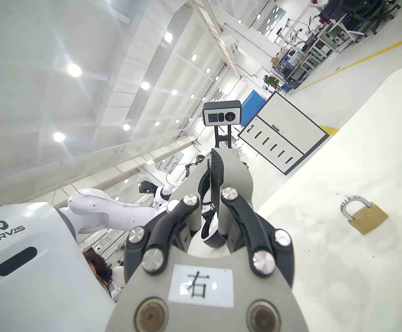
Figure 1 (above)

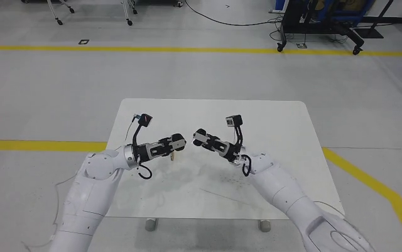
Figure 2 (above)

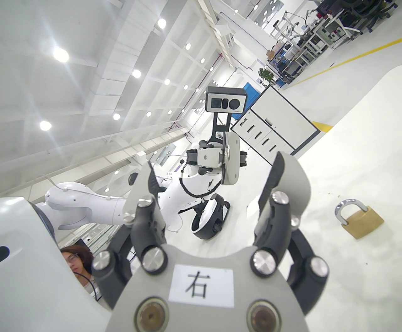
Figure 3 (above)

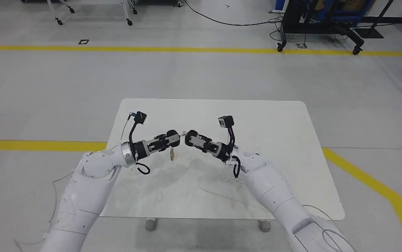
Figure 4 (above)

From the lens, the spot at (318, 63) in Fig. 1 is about 4.71 m away.
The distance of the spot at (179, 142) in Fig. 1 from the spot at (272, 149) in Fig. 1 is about 4.80 m.
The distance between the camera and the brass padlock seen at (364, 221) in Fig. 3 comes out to 0.18 m.
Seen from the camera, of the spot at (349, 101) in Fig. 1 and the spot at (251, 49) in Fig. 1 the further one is the spot at (251, 49) in Fig. 1.
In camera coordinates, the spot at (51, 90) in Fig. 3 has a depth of 2.44 m.
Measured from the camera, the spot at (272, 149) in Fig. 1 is 2.06 m away.
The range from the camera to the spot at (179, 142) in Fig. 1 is 6.41 m.
